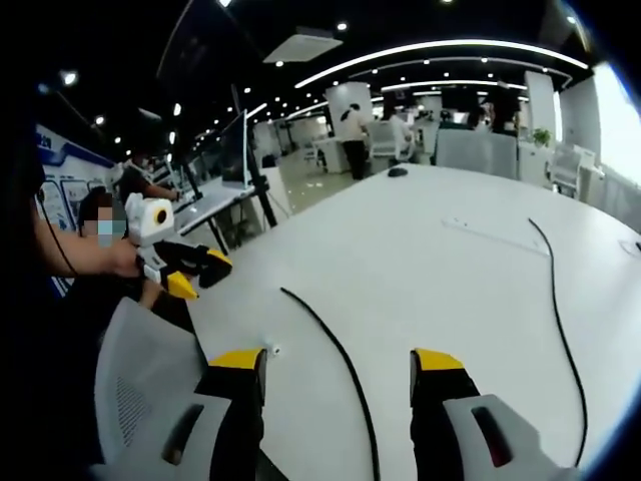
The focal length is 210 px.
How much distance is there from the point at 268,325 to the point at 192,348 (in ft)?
0.543

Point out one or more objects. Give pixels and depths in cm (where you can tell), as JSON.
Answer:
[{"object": "gland", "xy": [271, 351], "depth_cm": 28.6}, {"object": "mesh chair", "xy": [140, 390]}]

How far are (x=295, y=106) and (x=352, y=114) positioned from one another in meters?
2.931

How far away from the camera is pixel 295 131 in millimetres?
5096

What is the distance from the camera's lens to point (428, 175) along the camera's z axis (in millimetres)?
847

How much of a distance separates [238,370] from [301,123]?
615.1 cm

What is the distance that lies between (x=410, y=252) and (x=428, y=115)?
5671 millimetres

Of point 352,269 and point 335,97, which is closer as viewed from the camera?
point 352,269

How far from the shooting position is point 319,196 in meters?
3.201

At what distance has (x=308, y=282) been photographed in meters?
0.409

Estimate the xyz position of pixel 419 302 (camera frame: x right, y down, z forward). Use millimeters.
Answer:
(141, 84, 309)

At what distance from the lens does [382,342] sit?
0.874 ft

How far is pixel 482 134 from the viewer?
0.738m

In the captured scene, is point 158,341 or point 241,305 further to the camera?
point 241,305

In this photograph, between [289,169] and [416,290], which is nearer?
[416,290]

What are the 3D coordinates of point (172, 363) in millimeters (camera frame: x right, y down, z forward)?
(-254, 184, 233)

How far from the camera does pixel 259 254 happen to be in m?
0.547

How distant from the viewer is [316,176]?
4.429m
